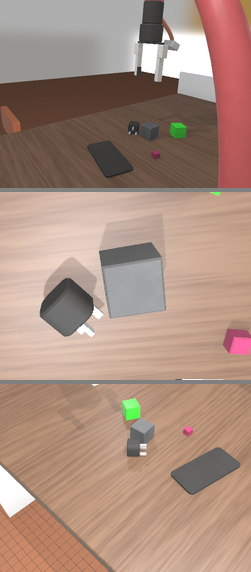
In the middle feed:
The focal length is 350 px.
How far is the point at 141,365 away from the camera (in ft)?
1.149

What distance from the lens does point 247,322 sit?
345 millimetres

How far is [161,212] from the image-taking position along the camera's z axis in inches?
11.61

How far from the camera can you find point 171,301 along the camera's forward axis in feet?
1.073

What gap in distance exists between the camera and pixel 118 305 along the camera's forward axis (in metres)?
0.273
